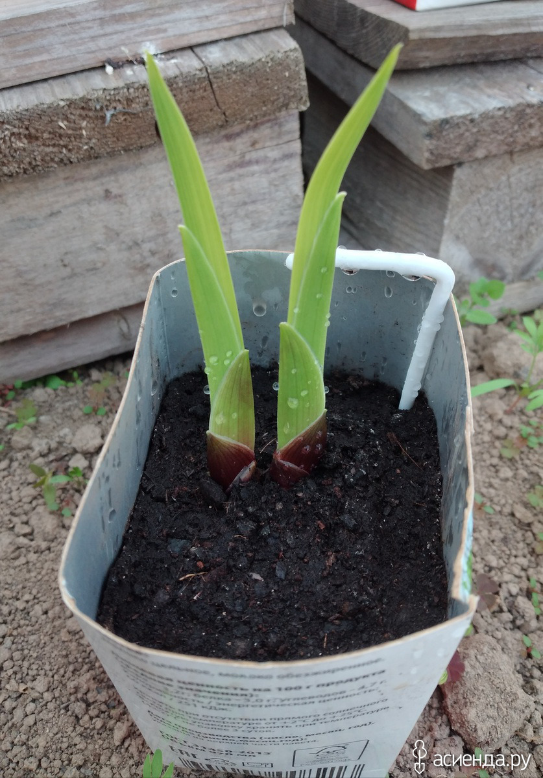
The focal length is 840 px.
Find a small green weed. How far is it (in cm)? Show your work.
Pixel: (54, 483)
Endpoints: (30, 468), (82, 487)
Size in the image = sqrt((82 - 30)**2 + (487 - 468)**2) = 55 px
Physical size ~ 2.0 cm
Depth = focal length * physical size / size in the image = 840 * 2.0 / 55 = 30.5 cm
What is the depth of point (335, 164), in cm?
17.2
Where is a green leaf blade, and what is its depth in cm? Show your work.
Pixel: (190, 177)
Endpoints: (148, 54), (239, 334)
Size in the image = sqrt((239 - 148)**2 + (334 - 54)**2) = 294 px
Physical size ~ 6.2 cm
Depth = focal length * physical size / size in the image = 840 * 6.2 / 294 = 17.7 cm
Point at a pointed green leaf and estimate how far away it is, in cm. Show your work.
Pixel: (335, 168)
Endpoints: (289, 320), (398, 45)
Size in the image = sqrt((398 - 289)**2 + (320 - 45)**2) = 296 px
Physical size ~ 6.1 cm
Depth = focal length * physical size / size in the image = 840 * 6.1 / 296 = 17.3 cm
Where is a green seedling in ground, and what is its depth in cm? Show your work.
Pixel: (301, 298)
Endpoints: (152, 58), (248, 478)
Size in the image = sqrt((248 - 152)**2 + (478 - 58)**2) = 431 px
Physical size ~ 10.1 cm
Depth = focal length * physical size / size in the image = 840 * 10.1 / 431 = 19.7 cm
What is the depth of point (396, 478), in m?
0.243
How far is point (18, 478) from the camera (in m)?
0.326
